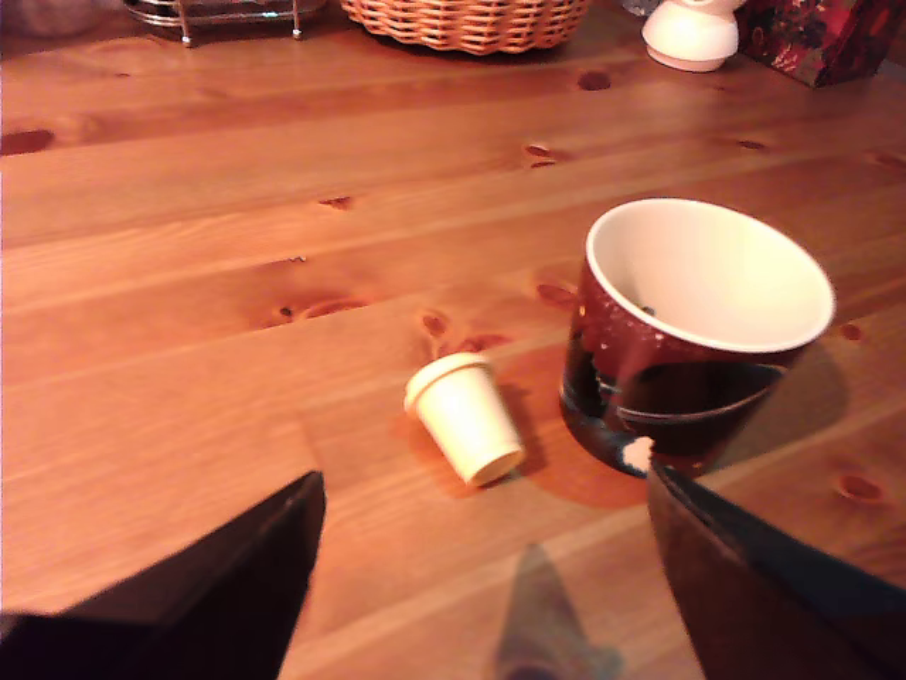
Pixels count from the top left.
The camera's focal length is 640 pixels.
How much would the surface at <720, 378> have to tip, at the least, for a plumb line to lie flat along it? 5 degrees
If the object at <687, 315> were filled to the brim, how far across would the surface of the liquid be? 7.6 centimeters
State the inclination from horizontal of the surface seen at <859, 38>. 89 degrees
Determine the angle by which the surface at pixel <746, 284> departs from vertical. 9 degrees
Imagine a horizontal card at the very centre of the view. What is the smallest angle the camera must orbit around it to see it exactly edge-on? 44 degrees
